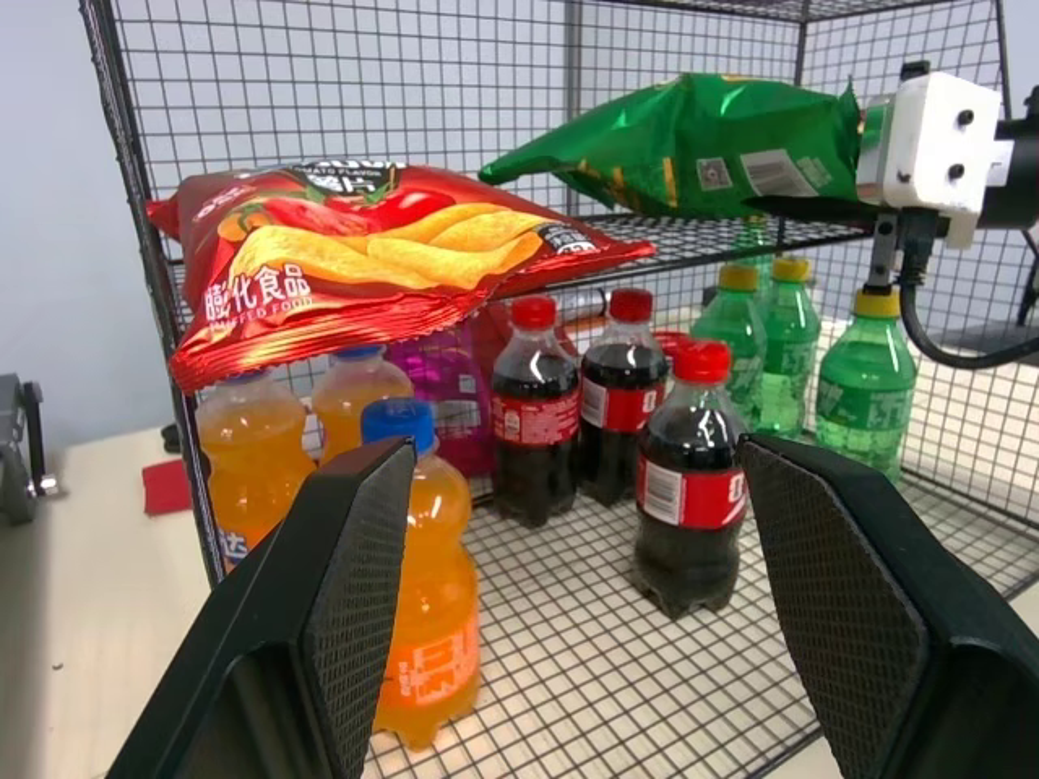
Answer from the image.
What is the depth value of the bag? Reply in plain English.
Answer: The estimated depth of the bag from the camera is 30.5cm.
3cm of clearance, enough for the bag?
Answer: nope
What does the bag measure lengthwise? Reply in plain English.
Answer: The longest measurement of the bag is around 16.1cm.
